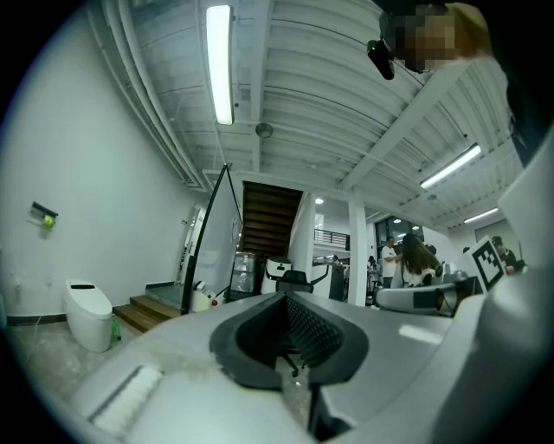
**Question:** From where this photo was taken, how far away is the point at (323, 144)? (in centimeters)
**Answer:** Maybe 169.9 cm.

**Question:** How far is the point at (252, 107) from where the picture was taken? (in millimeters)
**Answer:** Estimated at 1143 mm.

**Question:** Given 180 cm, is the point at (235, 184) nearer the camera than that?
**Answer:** no

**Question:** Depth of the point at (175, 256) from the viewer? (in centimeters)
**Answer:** It's 249.3 cm away.

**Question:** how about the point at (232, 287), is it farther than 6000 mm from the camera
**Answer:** no

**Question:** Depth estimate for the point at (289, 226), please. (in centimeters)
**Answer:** I'd say 338.9 cm.

